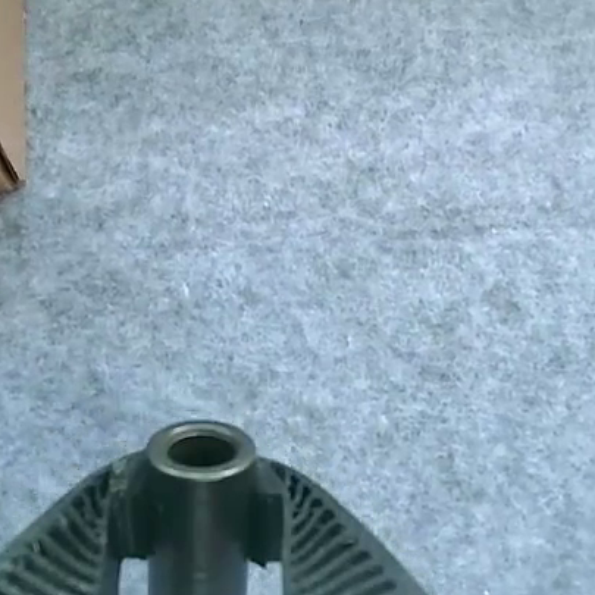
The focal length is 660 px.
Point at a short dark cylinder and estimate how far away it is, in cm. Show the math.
Position in the image: (200, 469)
Edge pixels: (156, 530), (247, 530)
Apparent size = 247 - 156 = 91 px
Real size ≈ 1.5 cm
Distance = focal length × real size / apparent size = 660 × 1.5 / 91 = 10.9 cm
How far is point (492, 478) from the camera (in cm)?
16.8
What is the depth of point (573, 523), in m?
0.163
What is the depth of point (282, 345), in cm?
18.3
